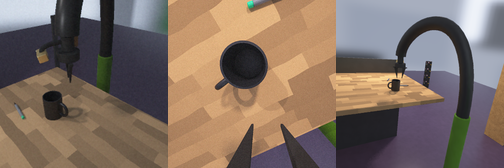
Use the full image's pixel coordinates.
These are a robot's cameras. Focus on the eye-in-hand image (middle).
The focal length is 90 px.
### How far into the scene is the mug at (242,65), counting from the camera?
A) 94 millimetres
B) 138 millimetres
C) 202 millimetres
C) 202 millimetres

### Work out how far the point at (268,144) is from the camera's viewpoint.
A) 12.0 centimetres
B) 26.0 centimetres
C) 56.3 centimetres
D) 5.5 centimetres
B) 26.0 centimetres

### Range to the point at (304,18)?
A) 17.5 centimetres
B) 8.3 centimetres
A) 17.5 centimetres

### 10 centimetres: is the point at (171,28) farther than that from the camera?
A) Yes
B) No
A) Yes

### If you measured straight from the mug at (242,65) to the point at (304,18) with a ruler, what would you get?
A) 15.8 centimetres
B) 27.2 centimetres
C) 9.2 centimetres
A) 15.8 centimetres

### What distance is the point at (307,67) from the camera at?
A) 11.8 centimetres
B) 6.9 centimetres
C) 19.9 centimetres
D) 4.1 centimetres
C) 19.9 centimetres

